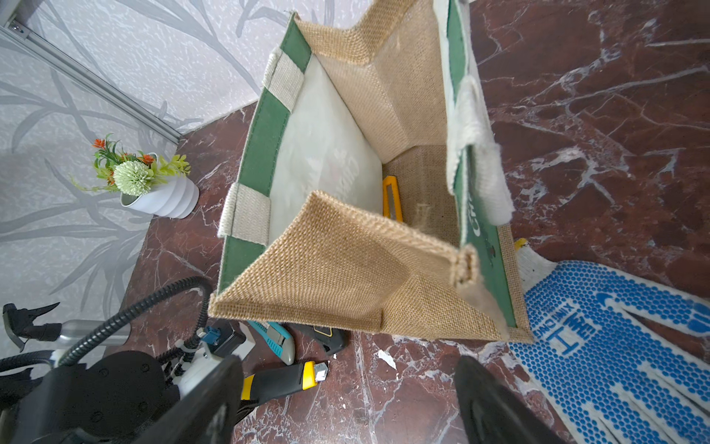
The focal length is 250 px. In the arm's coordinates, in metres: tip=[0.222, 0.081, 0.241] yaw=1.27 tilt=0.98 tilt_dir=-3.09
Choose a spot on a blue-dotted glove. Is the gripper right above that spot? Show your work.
Blue-dotted glove: at (627, 387)
Where the gripper would land: (442, 353)
Gap right in the picture ≈ 0.148 m
Gap up in the picture ≈ -0.022 m
Picture right, in the arm's axes = (cos(yaw), sin(yaw)) = (cos(1.27), sin(1.27)) = (0.296, 0.955)
Picture up, in the arm's axes = (-sin(yaw), cos(yaw)) = (-0.955, 0.296)
Move = gap right · picture right + gap up · picture up = 0.148 · (0.296, 0.955) + (-0.022) · (-0.955, 0.296) = (0.065, 0.135) m
New position = tip + move = (0.222, 0.081) + (0.065, 0.135) = (0.287, 0.216) m
Length of the move = √(0.065² + 0.135²) = 0.150 m
Lined up (within 0.02 m)? 0.150 ≥ 0.02, so no
